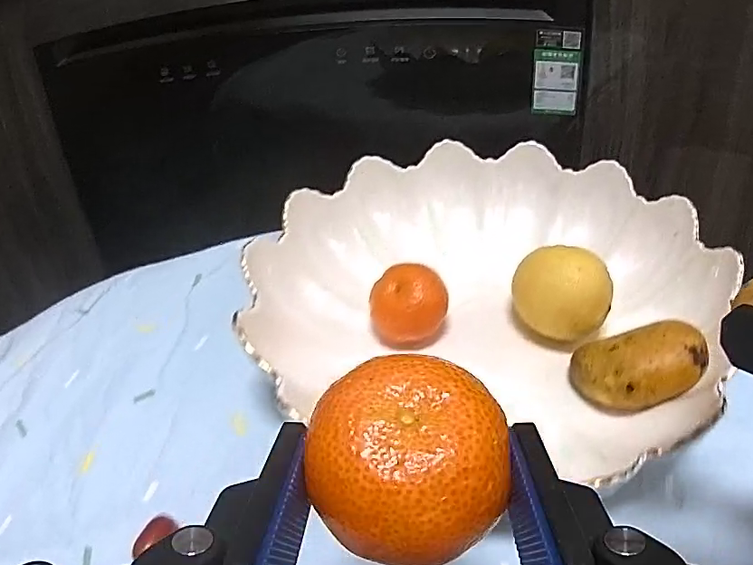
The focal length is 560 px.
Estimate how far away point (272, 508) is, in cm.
8.3
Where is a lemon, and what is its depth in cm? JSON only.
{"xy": [561, 290], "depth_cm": 29.8}
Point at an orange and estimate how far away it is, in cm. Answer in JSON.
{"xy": [405, 454], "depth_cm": 9.7}
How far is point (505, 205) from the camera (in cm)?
40.0
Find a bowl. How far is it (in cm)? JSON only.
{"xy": [461, 213], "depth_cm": 39.9}
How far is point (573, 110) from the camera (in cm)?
49.8
